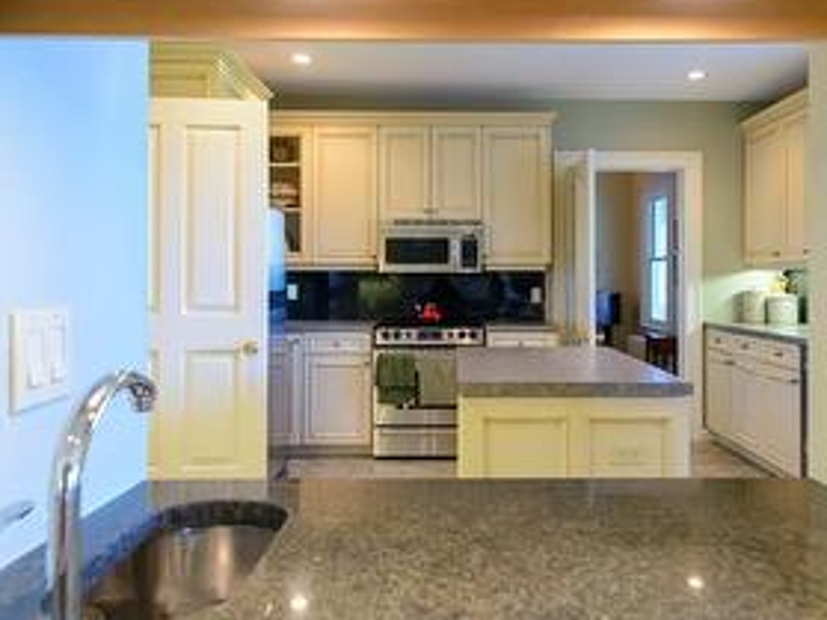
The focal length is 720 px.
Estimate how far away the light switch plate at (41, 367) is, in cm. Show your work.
Endpoints: (37, 308), (37, 407)
Actual span: about 13.8 cm
Span in the image = 407 - 308 = 99 px
Distance = focal length * actual span / span in the image = 720 * 13.8 / 99 = 100.4 cm
